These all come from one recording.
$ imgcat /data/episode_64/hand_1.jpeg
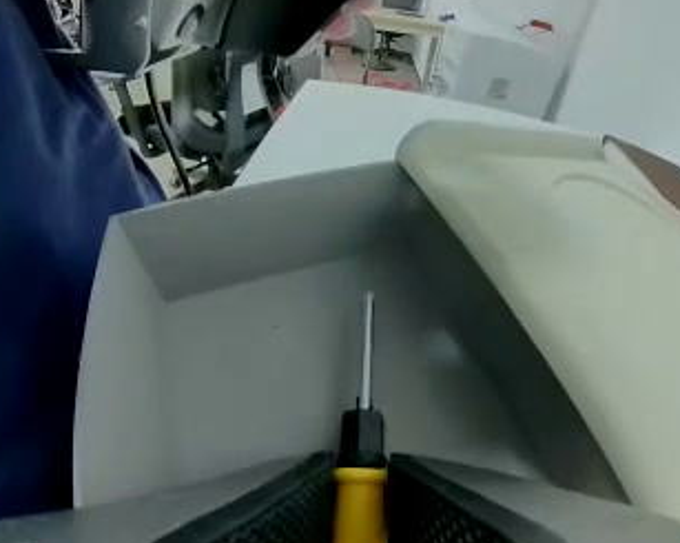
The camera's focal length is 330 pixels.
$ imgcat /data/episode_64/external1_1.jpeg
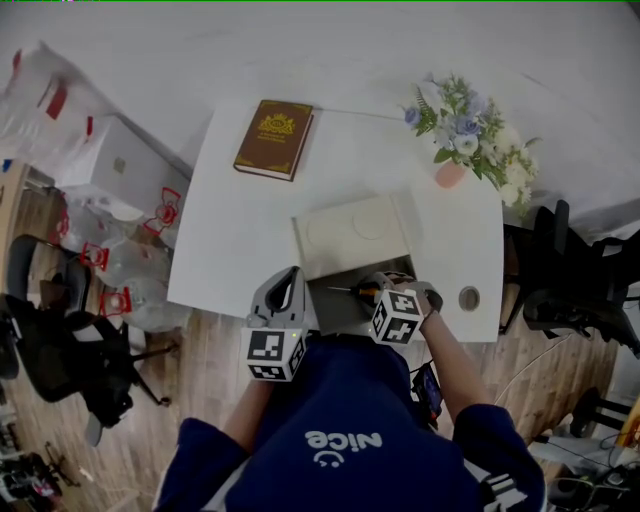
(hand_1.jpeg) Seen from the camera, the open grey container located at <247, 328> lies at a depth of 155 millimetres.
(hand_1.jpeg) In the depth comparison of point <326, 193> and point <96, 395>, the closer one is point <96, 395>.
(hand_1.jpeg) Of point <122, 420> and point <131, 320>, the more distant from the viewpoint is point <131, 320>.
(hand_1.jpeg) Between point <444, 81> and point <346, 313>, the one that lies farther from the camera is point <444, 81>.
